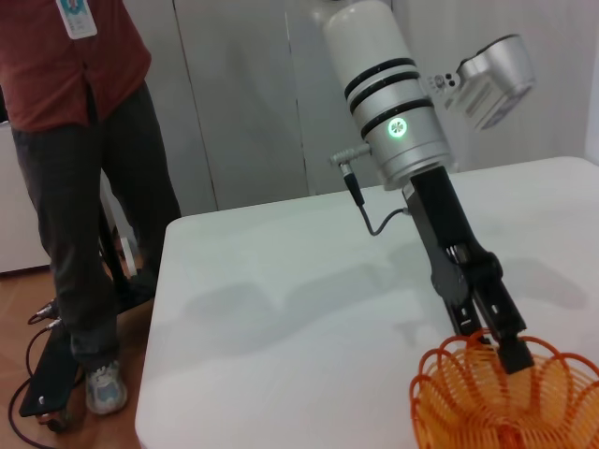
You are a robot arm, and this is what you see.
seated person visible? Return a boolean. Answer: False
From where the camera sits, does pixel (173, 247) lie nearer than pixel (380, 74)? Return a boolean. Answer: False
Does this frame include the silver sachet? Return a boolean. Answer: False
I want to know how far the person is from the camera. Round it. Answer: Approx. 1.26 m
